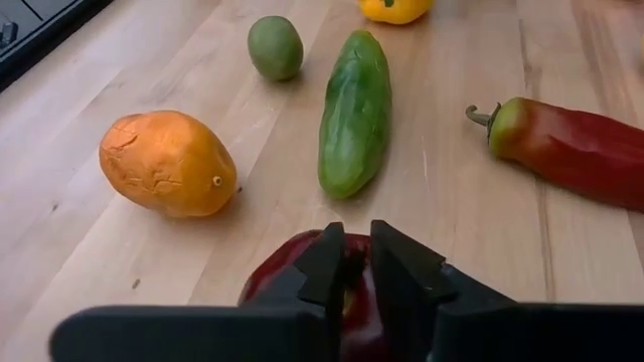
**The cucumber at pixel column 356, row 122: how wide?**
4.4 cm

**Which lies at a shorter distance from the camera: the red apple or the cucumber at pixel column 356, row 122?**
The red apple

